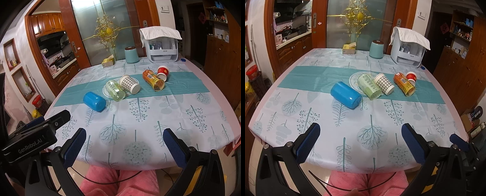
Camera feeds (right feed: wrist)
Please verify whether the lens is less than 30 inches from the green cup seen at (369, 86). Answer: Yes
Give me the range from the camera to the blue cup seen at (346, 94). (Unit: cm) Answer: 41.1 centimetres
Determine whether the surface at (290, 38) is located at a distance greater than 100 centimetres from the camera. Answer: Yes
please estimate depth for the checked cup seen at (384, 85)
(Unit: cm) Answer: 51.3 centimetres
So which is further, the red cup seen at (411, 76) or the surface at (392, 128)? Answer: The red cup seen at (411, 76)
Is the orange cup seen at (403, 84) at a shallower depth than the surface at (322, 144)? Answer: No
